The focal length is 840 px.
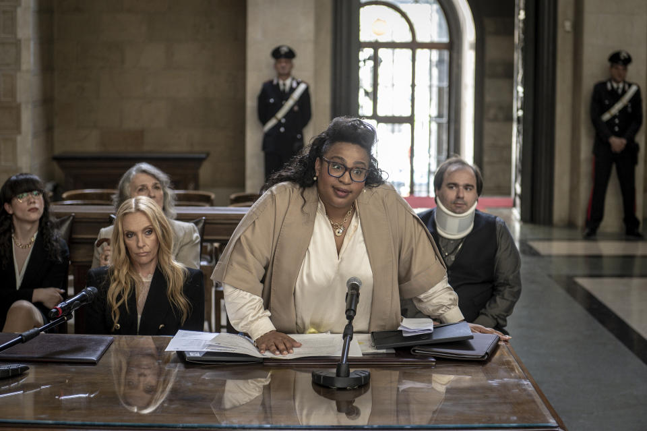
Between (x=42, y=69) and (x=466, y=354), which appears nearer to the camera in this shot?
(x=466, y=354)

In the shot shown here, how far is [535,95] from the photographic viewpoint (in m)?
10.1

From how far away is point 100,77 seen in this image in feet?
37.3

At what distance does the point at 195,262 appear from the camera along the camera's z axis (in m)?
4.01

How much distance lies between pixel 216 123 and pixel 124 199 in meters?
7.26

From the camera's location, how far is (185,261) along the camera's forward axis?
156 inches

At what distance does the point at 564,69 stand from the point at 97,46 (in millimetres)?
6123

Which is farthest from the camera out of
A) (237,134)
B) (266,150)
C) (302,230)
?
(237,134)

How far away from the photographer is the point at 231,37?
1137cm

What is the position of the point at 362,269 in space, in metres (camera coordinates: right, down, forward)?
(0.13, 0.18, 2.79)

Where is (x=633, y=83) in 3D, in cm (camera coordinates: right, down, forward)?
(341, -145, 916)

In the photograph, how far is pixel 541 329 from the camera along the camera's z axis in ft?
18.0

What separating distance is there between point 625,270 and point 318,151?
207 inches

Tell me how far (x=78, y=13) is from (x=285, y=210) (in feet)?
31.0

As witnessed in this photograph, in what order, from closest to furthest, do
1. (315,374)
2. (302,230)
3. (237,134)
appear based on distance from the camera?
(315,374) → (302,230) → (237,134)

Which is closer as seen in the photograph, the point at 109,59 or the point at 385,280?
the point at 385,280

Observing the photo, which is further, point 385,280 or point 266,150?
point 266,150

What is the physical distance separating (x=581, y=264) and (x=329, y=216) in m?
5.29

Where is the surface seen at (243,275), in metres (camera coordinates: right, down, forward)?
(-0.26, 0.19, 2.68)

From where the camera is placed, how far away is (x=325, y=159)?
2.70 m

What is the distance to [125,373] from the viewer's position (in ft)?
7.74

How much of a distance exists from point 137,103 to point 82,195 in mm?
4913

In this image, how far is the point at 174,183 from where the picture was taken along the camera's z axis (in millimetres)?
10156
